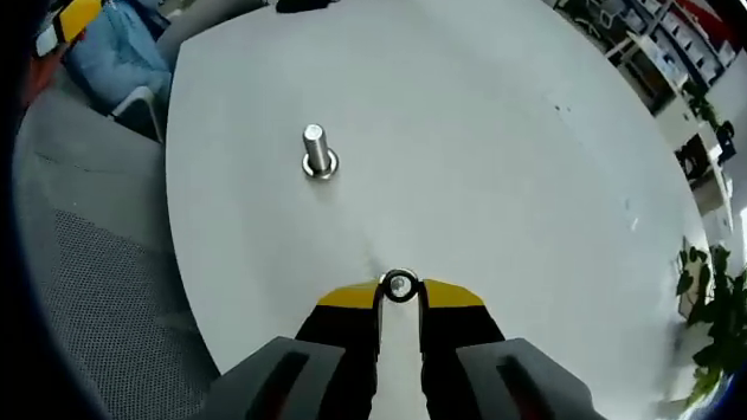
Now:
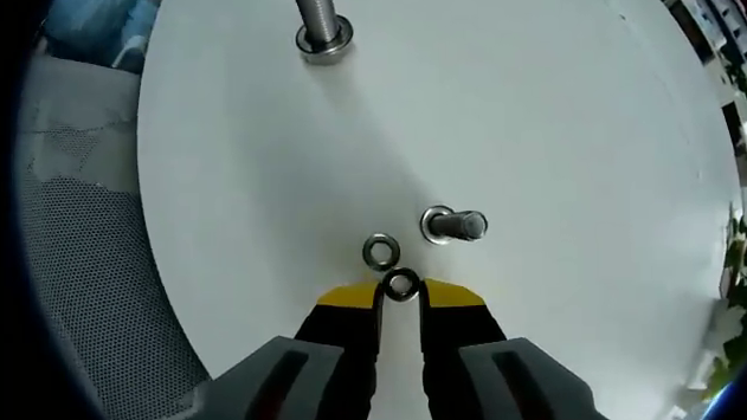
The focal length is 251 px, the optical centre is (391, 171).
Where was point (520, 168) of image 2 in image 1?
[441, 249]
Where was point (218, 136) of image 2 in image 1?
[247, 221]
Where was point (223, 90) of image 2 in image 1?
[247, 188]
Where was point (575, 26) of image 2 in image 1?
[504, 132]
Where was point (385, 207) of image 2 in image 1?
[357, 273]
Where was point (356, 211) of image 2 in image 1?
[341, 275]
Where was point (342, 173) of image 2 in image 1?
[332, 253]
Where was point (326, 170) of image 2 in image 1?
[322, 251]
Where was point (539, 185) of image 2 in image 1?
[455, 259]
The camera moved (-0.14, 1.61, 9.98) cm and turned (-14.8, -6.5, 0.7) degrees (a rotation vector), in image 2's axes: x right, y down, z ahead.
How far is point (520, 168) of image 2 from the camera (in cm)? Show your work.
Match in image 1: (441, 249)
Lens distortion: too large to triangulate
Depth by eye ≈ 13.7 cm
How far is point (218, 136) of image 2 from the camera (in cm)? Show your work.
Match in image 1: (247, 221)
Lens distortion: too large to triangulate
Depth by eye ≈ 13.8 cm
